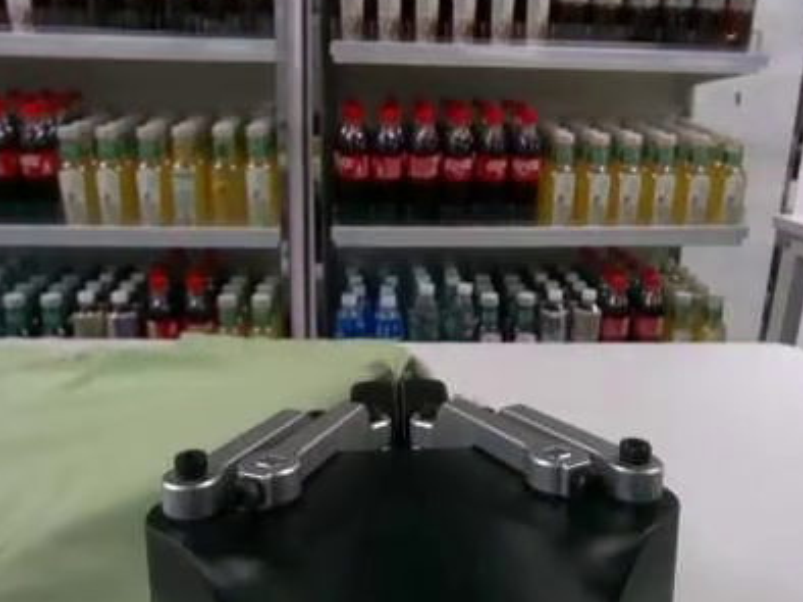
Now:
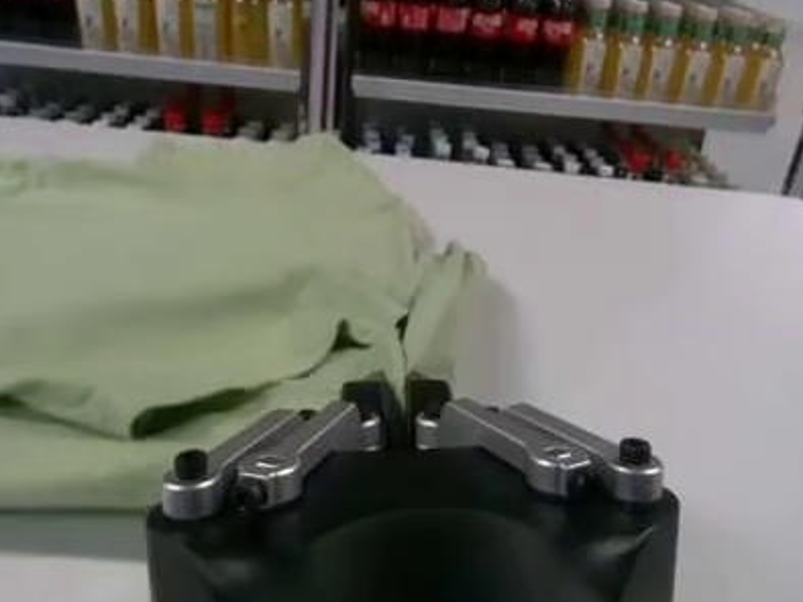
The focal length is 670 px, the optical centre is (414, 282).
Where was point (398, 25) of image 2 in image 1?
[372, 177]
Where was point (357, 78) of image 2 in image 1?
[336, 229]
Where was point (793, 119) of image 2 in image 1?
[765, 229]
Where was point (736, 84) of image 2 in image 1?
[704, 201]
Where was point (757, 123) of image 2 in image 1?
[730, 235]
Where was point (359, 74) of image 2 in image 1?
[338, 225]
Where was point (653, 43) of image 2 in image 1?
[619, 171]
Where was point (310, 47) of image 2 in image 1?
[289, 205]
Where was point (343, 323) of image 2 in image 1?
hidden
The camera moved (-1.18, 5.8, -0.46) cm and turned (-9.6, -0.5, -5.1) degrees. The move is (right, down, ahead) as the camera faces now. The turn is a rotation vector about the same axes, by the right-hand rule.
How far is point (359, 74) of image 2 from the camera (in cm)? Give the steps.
Same point in image 1: (338, 225)
Lens distortion: small
Without the rotation = (338, 225) rotated by (9.6, 0.5, 5.1) degrees = (352, 103)
Parallax in y = 103 - 74 = 29 px
Pixels from centre = 103 - 282 = -179 px
Depth = (focal length × move down - pixels from centre × move ahead) / parallax = (670 × 5.8 - (-179) × (-0.46)) / 29 = (3886 - 82.34) / 29 = 3803.66 / 29 = 131.2 cm
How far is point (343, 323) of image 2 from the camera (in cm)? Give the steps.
Same point in image 1: hidden, so can't triangulate
Estimated depth ≈ 30.6 cm
